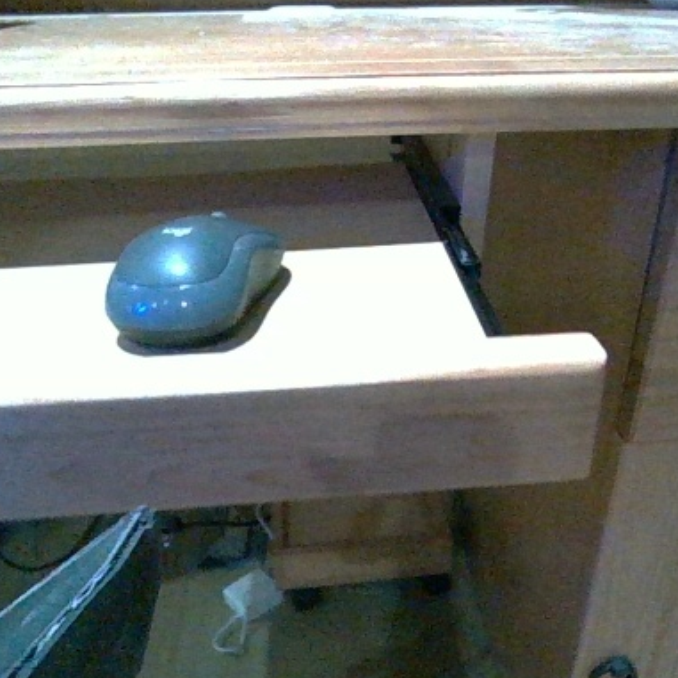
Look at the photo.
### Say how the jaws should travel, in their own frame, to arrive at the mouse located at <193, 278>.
0.076 metres to the left, 0.024 metres down and 0.155 metres forward

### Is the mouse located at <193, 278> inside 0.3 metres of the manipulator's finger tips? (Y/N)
Y

